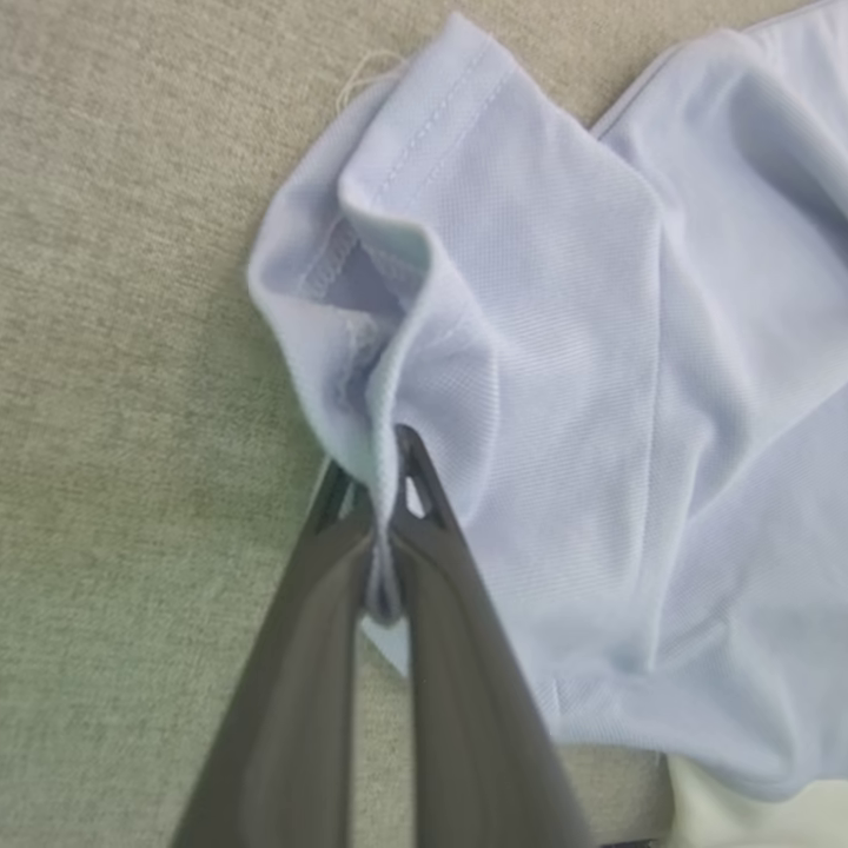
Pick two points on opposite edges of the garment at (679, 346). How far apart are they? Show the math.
Physical size ≈ 19.5 cm
Edge pixels: (671, 52), (691, 758)
Apparent size = √((691 - 671)² + (758 - 52)²) = 706 px
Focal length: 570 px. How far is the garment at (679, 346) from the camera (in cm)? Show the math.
Depth = focal length · physical size / apparent size = 570 · 19.5 / 706 = 15.7 cm
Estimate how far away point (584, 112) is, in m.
0.150
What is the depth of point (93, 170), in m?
0.103
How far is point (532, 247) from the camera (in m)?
0.132
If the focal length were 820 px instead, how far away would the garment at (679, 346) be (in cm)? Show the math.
Depth = focal length · physical size / apparent size = 820 · 19.5 / 706 = 22.6 cm
